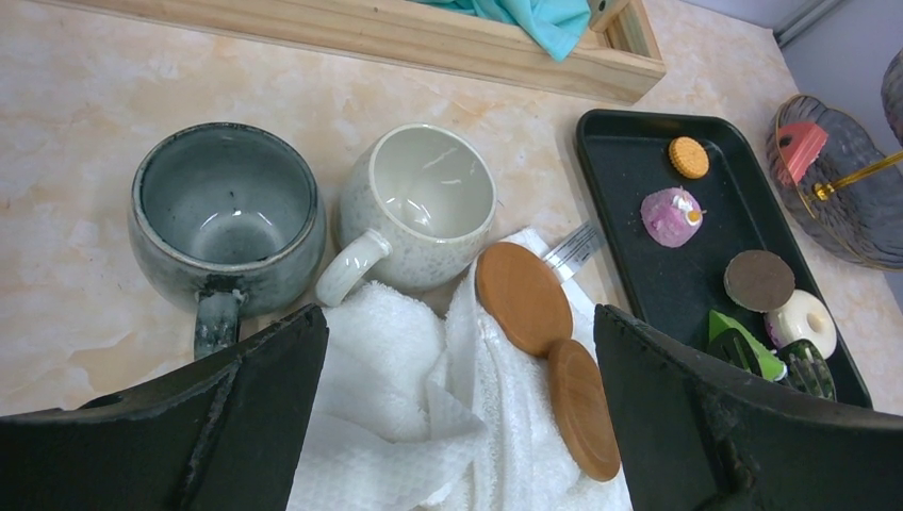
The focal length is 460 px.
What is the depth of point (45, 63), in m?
0.29
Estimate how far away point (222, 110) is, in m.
0.32
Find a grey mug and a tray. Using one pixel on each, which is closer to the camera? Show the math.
Grey mug: at (227, 218), depth: about 28.9 cm
Tray: at (672, 277), depth: about 42.5 cm
Depths: 28.9 < 42.5
Answer: grey mug
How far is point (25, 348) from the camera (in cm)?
23.5
